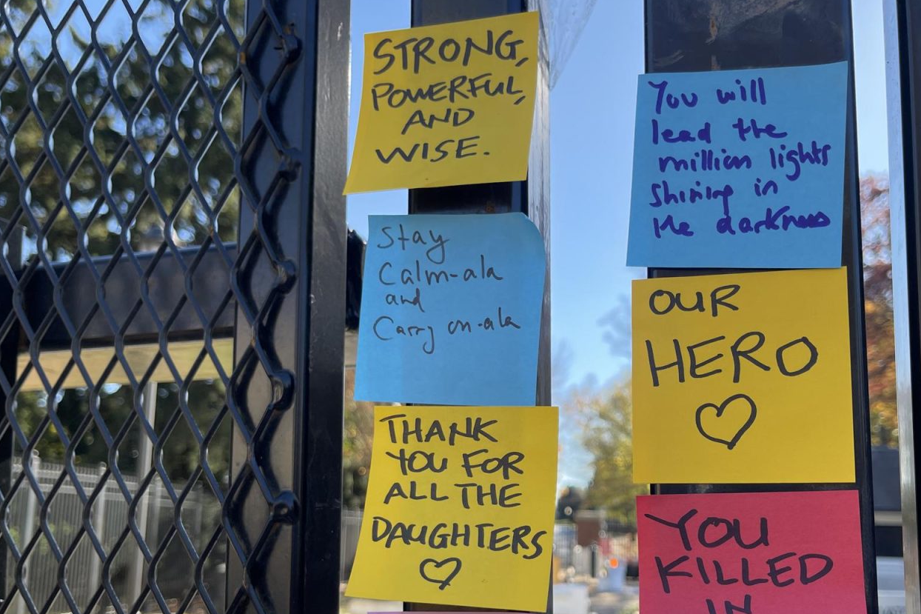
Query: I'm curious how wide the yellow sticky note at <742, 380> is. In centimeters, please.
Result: Around 7.4 centimeters.
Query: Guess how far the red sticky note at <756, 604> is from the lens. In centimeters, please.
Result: Around 36.0 centimeters.
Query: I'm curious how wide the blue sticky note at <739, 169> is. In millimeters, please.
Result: Around 73 millimeters.
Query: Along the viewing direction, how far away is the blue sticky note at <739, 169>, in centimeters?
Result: Around 37.5 centimeters.
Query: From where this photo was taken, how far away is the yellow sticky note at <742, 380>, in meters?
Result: Around 0.368 meters.
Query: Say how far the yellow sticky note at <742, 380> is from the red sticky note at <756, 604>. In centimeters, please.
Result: Around 7.6 centimeters.
